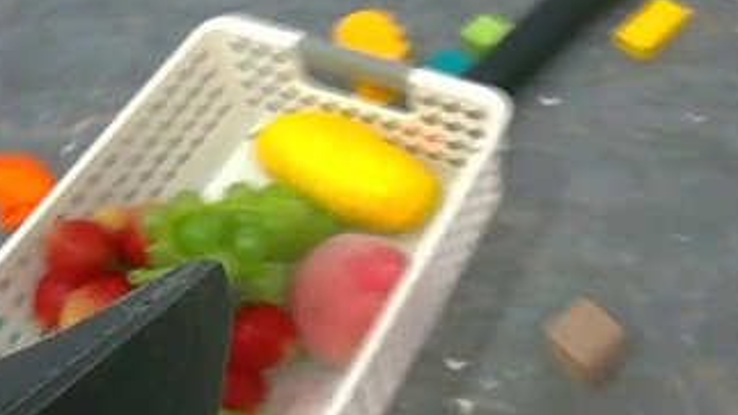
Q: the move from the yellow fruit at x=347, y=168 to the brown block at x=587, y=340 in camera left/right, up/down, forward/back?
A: right: 13.6cm; down: 9.0cm; back: 5.4cm
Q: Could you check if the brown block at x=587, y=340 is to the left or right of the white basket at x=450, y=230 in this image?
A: right
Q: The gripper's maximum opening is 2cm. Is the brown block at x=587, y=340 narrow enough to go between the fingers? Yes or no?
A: no
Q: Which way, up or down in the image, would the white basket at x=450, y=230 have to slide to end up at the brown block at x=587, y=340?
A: down
